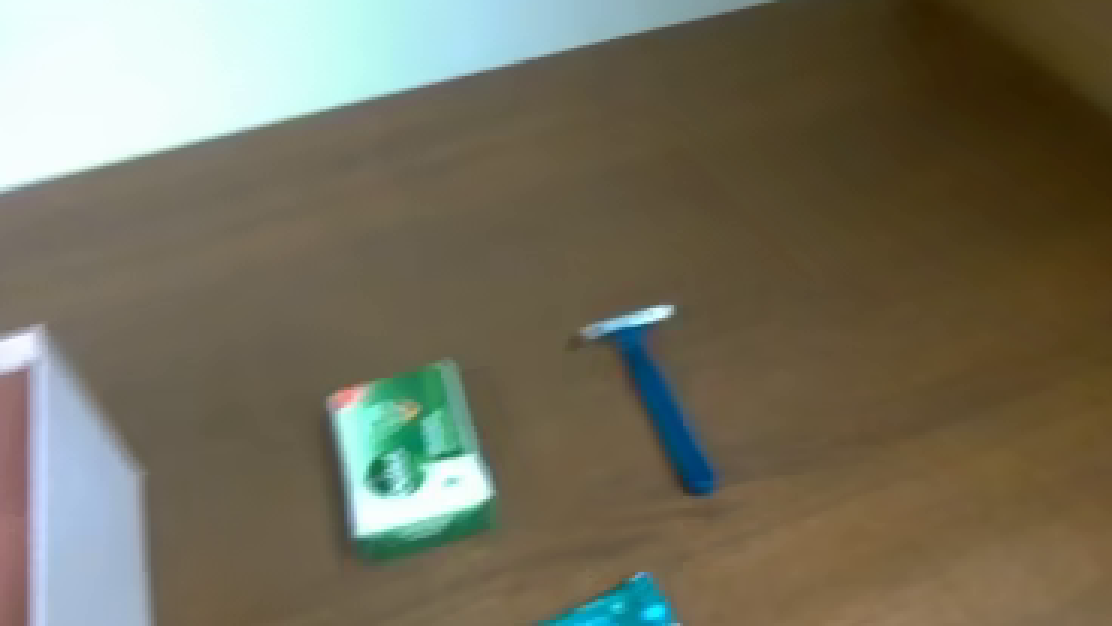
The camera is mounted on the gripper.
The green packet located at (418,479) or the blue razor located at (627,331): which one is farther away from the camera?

That's the blue razor.

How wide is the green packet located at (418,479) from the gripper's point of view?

Around 5.9 centimeters, I'd say.

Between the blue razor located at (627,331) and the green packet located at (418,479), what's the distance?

Somewhere around 14.2 centimeters.

